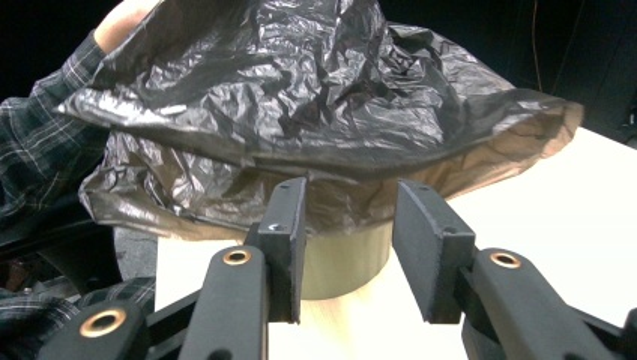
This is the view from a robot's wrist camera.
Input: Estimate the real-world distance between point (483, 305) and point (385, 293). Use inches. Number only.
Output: 9.8
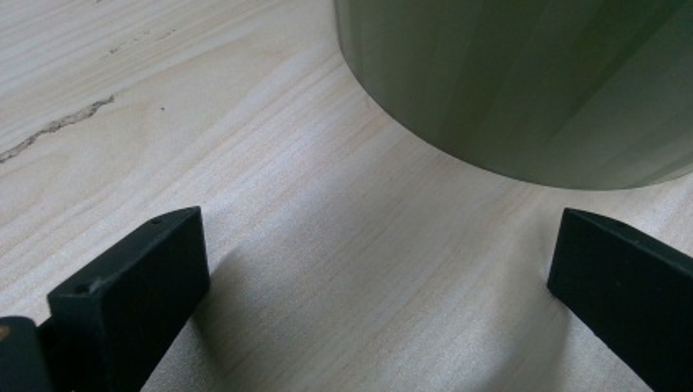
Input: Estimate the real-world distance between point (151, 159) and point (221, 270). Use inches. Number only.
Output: 1.8
